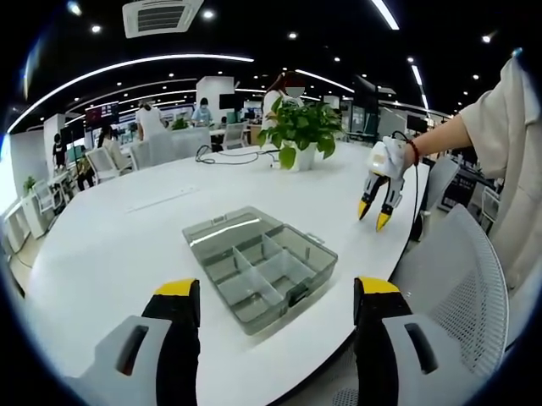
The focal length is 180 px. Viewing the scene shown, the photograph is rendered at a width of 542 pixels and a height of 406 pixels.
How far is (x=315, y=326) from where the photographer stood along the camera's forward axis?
183 millimetres

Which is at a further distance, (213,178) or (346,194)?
(213,178)

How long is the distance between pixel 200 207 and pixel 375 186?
44.5 centimetres

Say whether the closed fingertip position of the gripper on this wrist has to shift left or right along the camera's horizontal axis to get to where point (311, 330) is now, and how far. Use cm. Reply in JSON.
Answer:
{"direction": "right", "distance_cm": 4.1}

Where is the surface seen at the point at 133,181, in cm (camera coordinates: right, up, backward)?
(-70.6, 10.3, -67.9)

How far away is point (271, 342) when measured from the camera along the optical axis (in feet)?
0.536

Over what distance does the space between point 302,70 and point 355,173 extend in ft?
17.628

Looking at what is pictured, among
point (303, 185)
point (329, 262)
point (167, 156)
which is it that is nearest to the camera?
point (329, 262)

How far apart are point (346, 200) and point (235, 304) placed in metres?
0.424

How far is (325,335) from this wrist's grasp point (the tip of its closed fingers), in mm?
133

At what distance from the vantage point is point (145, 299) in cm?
19.0

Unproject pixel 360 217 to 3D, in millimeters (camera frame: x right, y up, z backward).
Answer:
(203, -37, -392)

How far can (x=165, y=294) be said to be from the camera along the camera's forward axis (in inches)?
3.13

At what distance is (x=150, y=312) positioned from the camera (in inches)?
2.40

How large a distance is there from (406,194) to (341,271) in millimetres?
510

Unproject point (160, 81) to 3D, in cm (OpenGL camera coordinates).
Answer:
(-351.6, 369.6, -367.1)

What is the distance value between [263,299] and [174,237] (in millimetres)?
241

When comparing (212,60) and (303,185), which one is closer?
(303,185)

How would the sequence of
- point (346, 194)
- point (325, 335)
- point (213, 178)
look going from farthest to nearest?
point (213, 178) → point (346, 194) → point (325, 335)

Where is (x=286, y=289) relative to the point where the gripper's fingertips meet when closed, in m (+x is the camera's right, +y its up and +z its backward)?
(0.013, -0.069, -0.123)

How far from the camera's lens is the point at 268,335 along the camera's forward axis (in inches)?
6.81

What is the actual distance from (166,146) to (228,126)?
2162mm

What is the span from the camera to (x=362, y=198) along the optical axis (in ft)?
1.242

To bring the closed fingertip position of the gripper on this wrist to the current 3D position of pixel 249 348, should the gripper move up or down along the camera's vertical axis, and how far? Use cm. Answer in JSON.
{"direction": "down", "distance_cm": 11.2}

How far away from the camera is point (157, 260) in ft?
0.884

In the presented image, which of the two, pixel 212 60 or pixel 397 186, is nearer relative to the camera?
pixel 397 186

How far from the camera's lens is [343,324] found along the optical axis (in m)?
0.181
